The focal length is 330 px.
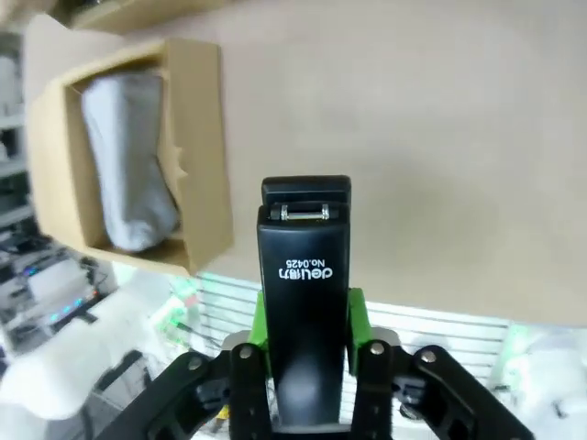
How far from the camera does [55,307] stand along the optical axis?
6.028 feet

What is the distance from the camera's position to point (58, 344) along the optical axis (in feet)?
1.373

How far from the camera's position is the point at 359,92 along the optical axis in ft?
0.963

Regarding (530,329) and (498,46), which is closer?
(498,46)

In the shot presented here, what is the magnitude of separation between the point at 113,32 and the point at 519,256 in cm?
55.1

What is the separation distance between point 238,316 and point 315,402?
0.535 m

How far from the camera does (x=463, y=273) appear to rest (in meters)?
0.316

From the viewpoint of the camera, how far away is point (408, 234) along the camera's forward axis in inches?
12.72

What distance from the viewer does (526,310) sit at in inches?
11.83

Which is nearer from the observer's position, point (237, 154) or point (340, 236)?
point (340, 236)

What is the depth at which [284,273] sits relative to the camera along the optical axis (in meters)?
0.105

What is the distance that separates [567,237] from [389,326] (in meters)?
0.336

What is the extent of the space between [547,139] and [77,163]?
53.0cm

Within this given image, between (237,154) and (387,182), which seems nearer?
(387,182)

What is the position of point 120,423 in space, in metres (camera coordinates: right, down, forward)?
(-0.049, 0.056, 0.073)

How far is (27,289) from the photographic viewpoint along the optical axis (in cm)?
171.7

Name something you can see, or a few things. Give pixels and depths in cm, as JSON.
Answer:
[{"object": "grey pouch", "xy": [124, 160], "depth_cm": 31.7}, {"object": "stapler", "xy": [304, 265], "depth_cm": 10.4}]

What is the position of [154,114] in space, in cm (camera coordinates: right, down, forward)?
(-16.0, -12.9, 34.3)
